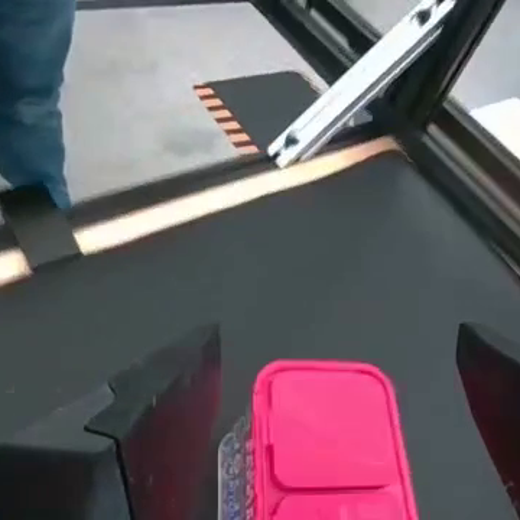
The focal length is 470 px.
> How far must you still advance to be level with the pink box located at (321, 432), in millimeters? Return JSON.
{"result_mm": 15}
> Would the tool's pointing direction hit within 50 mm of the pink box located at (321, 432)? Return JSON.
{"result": true}
